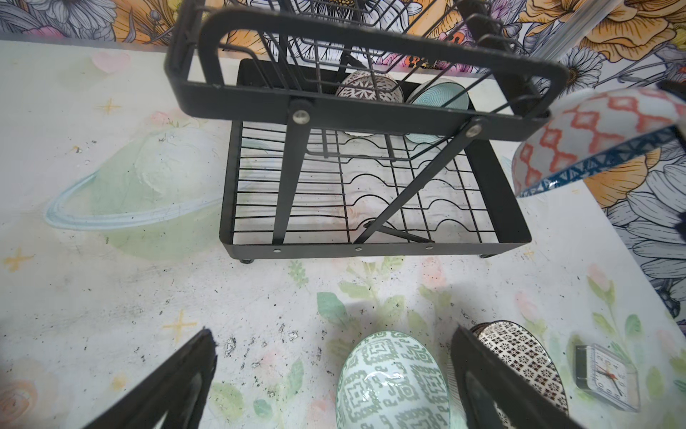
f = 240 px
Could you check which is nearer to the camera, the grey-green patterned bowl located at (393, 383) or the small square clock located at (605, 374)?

grey-green patterned bowl

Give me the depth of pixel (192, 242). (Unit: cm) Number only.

30.6

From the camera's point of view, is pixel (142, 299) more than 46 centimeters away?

Nope

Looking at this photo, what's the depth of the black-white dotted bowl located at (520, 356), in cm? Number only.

28.6

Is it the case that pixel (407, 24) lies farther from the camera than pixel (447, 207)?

Yep

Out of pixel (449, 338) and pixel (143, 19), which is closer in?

pixel (449, 338)

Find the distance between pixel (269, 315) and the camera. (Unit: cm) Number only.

29.1

